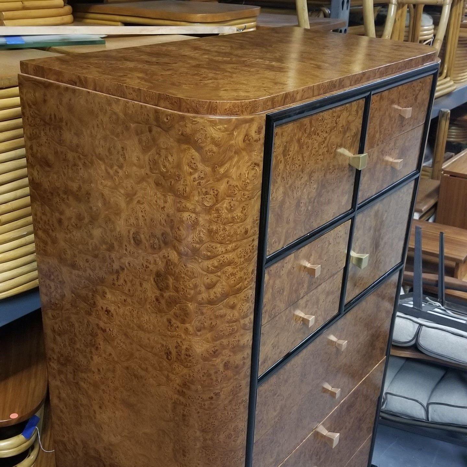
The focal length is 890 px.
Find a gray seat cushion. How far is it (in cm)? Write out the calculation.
Pixel: (412, 389)
Edges: (393, 414), (430, 365)
Apparent size = √((430 - 393)² + (414 - 365)²) = 61 px
Physical size ≈ 24.0 cm
Distance = focal length × physical size / apparent size = 890 × 24.0 / 61 = 350.2 cm
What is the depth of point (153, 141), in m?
1.935
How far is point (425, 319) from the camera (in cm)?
345.1
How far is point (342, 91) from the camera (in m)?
2.116
